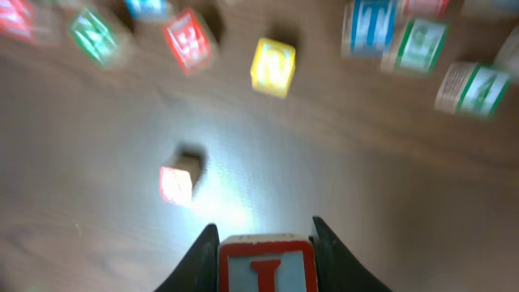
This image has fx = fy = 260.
Need depth of the block at (x=272, y=69) from the camera. No need to be exact.
=> It's about 8 in away.
Can the hand, opened 0.6 in, get around the block at (x=272, y=69)?
=> No.
Depth of the cube at (x=474, y=85) from the viewer? No need to be exact.
=> I'd say 8 in.
